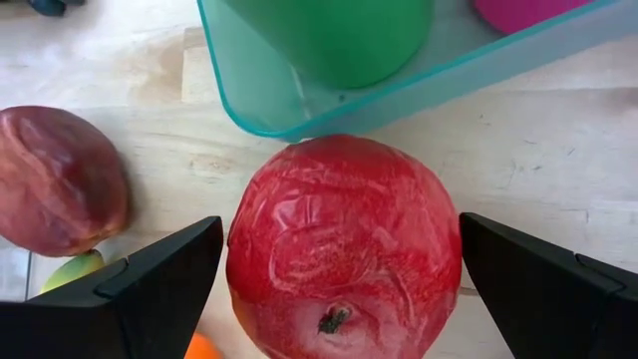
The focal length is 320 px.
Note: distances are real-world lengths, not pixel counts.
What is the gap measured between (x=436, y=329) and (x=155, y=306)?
6.7 cm

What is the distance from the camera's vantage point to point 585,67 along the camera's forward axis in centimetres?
12.8

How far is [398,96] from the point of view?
9.5 cm

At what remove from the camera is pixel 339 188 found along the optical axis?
0.08m

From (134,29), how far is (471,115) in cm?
19.7

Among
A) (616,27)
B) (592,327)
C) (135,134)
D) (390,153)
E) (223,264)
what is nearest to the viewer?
(592,327)

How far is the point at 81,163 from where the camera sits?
0.16m

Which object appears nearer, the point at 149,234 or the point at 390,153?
the point at 390,153

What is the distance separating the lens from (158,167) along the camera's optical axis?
0.615 feet

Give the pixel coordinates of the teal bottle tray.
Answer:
(330,110)

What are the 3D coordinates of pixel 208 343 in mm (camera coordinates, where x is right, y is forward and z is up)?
(-54, 161, -82)

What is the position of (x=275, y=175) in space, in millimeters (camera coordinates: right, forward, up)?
(-11, 88, 1)

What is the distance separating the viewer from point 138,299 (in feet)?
0.21

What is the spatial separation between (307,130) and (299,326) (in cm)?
5.4

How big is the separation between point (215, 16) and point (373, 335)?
10.3 cm

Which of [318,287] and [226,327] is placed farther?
[226,327]

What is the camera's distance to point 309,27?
93 millimetres

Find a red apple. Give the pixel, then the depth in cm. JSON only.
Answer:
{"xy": [344, 248], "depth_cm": 7.6}

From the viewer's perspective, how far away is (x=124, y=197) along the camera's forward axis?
7.01 inches
